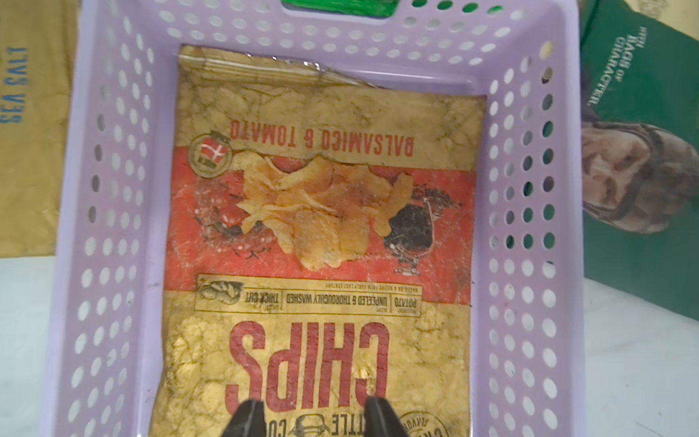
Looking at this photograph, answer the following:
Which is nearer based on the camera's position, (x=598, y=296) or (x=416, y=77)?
(x=416, y=77)

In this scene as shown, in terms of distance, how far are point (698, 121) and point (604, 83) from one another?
7.8cm

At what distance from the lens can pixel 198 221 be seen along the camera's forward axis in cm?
21.2

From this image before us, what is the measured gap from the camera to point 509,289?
234mm

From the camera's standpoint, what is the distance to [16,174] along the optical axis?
19.3 centimetres

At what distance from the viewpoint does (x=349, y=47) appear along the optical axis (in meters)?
0.234

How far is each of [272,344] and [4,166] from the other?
0.197 metres

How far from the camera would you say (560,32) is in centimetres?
20.5

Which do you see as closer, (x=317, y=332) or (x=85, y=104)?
(x=85, y=104)

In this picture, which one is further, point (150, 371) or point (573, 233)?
point (150, 371)

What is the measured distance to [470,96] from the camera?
25.7 cm

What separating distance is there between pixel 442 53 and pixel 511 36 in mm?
41

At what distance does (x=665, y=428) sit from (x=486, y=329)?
0.166m

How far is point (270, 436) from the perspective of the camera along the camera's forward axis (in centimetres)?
21.3

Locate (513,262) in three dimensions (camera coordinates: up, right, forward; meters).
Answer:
(-0.026, 0.103, 0.234)

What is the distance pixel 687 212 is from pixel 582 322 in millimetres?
182

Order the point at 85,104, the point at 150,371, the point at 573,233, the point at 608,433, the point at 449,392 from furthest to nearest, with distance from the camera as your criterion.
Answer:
1. the point at 608,433
2. the point at 449,392
3. the point at 150,371
4. the point at 573,233
5. the point at 85,104

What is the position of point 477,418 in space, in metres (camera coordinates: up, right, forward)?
(-0.128, 0.086, 0.246)

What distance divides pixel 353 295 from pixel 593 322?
0.188m

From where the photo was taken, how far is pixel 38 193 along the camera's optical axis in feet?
0.638

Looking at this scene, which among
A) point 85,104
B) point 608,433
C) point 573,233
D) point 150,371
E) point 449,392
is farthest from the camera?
point 608,433

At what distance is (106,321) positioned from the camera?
0.173 metres

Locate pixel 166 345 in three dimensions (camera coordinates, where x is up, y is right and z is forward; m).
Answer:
(-0.073, -0.113, 0.201)
